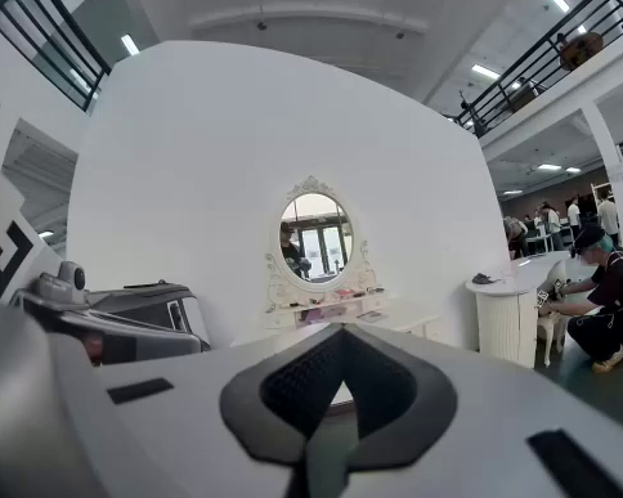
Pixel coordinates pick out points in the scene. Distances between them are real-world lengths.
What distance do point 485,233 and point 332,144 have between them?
57.18 inches

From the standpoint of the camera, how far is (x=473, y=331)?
119.0cm

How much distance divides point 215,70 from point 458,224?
230.5 centimetres

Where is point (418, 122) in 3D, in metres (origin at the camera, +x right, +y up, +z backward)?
(0.884, 1.063, -1.280)

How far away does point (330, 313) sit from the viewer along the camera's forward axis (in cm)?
108.2

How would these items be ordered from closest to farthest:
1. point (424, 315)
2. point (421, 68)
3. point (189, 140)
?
point (424, 315) → point (189, 140) → point (421, 68)

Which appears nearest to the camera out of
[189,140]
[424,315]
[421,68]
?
[424,315]

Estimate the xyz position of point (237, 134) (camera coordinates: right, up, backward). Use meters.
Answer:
(-0.512, 0.743, -1.147)

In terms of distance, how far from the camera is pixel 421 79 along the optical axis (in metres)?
3.168

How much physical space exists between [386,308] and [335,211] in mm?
664

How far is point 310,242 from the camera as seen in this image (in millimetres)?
1201

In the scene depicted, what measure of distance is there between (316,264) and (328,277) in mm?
111

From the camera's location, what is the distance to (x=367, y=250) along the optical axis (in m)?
1.176

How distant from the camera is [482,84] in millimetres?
2549

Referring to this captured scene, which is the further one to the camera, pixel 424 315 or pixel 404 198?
pixel 404 198

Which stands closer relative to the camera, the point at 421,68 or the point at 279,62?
the point at 279,62

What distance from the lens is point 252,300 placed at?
1129 millimetres

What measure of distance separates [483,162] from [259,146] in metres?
1.972

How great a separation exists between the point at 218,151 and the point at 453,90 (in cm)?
565.5

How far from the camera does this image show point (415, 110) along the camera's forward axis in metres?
1.292

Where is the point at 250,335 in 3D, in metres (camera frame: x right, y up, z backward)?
(-0.315, -0.438, -0.958)

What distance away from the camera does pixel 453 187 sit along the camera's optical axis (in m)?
1.250

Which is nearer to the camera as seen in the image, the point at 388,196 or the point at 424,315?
the point at 424,315
